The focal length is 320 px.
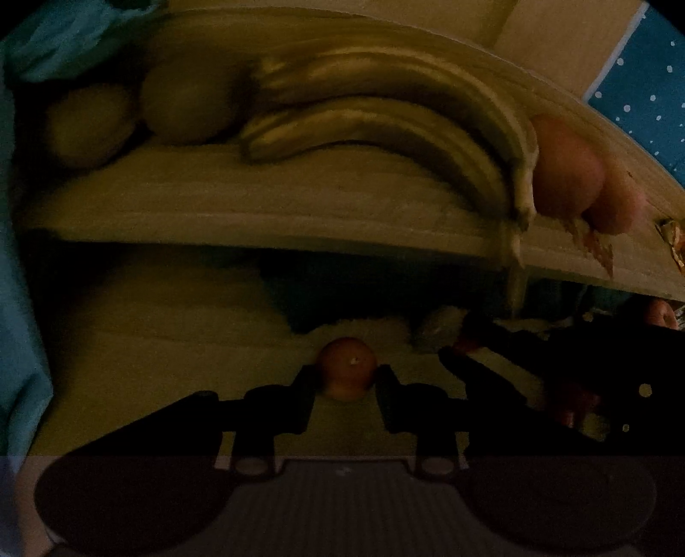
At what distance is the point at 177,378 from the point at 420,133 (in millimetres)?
184

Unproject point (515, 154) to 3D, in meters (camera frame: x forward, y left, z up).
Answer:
(0.130, -0.085, 0.071)

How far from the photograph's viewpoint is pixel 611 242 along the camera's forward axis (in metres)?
0.191

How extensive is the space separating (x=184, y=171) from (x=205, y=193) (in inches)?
0.81

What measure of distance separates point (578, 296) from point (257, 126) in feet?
0.808

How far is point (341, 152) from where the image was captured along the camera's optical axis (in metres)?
0.156

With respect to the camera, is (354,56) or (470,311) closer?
(354,56)

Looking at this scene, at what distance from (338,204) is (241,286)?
0.083 m

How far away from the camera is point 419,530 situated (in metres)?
0.041

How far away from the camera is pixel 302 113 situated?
5.07 inches

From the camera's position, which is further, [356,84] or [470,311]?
[470,311]

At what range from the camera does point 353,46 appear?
10.8cm

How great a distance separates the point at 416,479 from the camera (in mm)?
55

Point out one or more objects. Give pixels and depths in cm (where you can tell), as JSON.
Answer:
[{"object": "small orange fruit", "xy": [348, 372], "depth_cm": 15.0}, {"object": "blue cloth", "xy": [64, 38]}, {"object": "raised wooden board", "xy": [299, 205], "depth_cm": 13.8}]

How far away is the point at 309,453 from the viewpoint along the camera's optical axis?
154 mm

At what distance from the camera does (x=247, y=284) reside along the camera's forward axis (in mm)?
188

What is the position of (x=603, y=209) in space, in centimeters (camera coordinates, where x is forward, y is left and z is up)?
(16.7, -18.7, 6.4)

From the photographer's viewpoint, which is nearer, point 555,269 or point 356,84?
point 356,84
